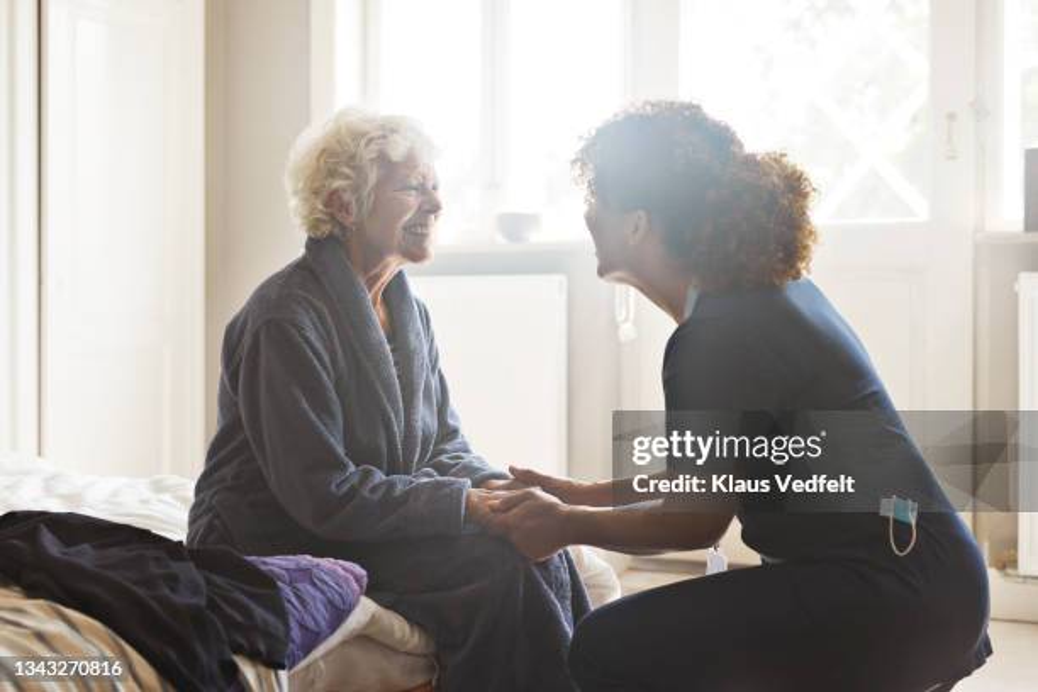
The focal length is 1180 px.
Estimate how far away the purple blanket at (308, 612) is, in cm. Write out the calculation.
Edge pixels: (255, 566), (361, 566)
True span ≈ 13.6 cm
Apparent span = 361 - 255 = 106 px
Distance from the camera = focal length * true span / apparent span = 1180 * 13.6 / 106 = 151.4 cm
